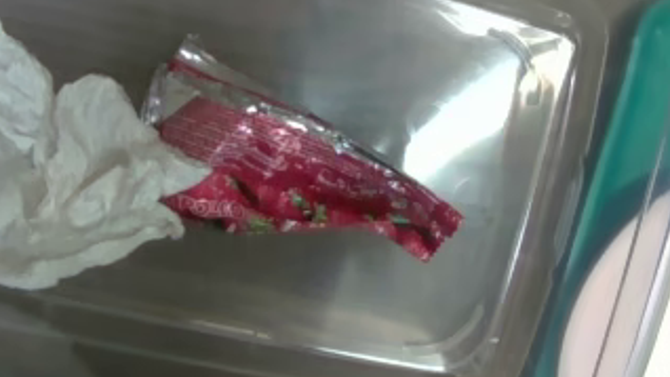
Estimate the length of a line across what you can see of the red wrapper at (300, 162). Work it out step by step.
Real size ≈ 5.0 cm
Opposite edges: (256, 230), (326, 122)
Size in pixels = √((326 - 256)² + (230 - 122)²) = 129 px
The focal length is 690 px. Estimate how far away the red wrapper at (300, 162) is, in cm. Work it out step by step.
Depth = focal length × real size / size in pixels = 690 × 5.0 / 129 = 26.7 cm
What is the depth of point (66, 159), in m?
0.238
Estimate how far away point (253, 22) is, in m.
0.283
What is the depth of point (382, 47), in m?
0.291
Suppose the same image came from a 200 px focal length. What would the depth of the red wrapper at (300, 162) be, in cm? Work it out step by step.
Depth = focal length × real size / size in pixels = 200 × 5.0 / 129 = 7.8 cm
